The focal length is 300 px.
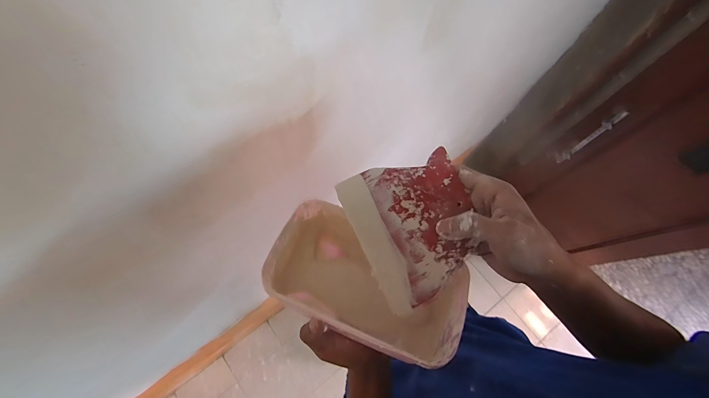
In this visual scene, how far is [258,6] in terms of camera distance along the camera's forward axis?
0.671 ft

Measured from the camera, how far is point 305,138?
0.378 metres

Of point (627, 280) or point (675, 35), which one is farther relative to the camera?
point (627, 280)

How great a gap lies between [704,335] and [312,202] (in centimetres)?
43.4

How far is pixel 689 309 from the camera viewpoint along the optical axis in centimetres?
193.0

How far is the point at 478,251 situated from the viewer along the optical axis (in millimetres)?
271

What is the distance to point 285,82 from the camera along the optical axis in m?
0.283

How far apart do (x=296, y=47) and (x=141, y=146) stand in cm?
15.2

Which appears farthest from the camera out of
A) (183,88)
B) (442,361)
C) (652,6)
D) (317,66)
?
(652,6)

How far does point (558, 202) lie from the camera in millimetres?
1557

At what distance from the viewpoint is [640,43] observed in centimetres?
87.0

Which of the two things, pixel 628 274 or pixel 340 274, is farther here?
pixel 628 274

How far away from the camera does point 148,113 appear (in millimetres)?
220

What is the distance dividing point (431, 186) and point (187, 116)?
21.4cm

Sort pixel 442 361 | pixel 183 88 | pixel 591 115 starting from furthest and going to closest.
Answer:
pixel 591 115 → pixel 442 361 → pixel 183 88

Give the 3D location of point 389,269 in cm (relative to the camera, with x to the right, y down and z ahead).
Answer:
(3.1, 6.1, 25.9)

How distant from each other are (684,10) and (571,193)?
2.912 feet

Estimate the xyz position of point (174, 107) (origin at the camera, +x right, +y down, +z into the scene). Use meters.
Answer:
(-0.138, -0.070, 0.229)

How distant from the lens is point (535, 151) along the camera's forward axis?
1.441 metres

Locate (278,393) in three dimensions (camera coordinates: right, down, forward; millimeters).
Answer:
(-420, 1075, 1640)

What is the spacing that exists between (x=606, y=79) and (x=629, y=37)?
167mm

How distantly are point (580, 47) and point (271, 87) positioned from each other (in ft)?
3.773

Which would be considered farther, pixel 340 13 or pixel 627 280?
pixel 627 280
